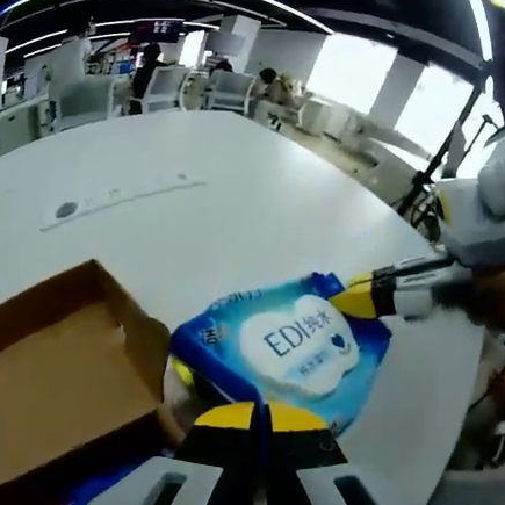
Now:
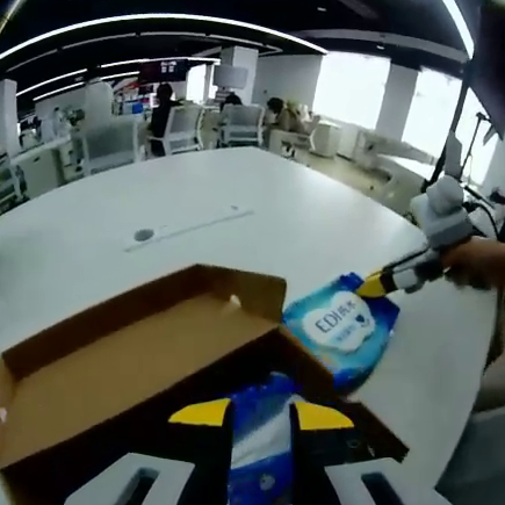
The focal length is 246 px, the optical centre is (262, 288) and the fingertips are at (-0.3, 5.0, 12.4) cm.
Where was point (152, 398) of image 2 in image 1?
[23, 477]
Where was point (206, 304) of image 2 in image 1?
[96, 324]
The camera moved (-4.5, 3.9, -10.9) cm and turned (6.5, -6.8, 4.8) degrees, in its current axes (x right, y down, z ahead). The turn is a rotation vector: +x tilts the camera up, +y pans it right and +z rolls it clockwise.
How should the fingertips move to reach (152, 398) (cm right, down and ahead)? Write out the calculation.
Match in image 1: (23, 477)
Lens distortion: too large to triangulate
Depth by eye ≈ 14.7 cm
Right of the camera ≈ -7.7 cm
Down from the camera ≈ 7.6 cm
Offset = (right, down, depth) - fingertips = (-7.7, 7.6, 14.7) - (-0.3, 5.0, 12.4) = (-7.4, 2.6, 2.3) cm
Would the fingertips close on that exact spot? no
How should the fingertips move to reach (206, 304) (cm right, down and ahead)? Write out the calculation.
Match in image 1: (96, 324)
Lens distortion: too large to triangulate
Depth by eye ≈ 28.2 cm
Right of the camera ≈ -6.6 cm
Down from the camera ≈ 1.8 cm
Offset = (right, down, depth) - fingertips = (-6.6, 1.8, 28.2) - (-0.3, 5.0, 12.4) = (-6.3, -3.2, 15.8) cm
Would the fingertips close on that exact spot? no
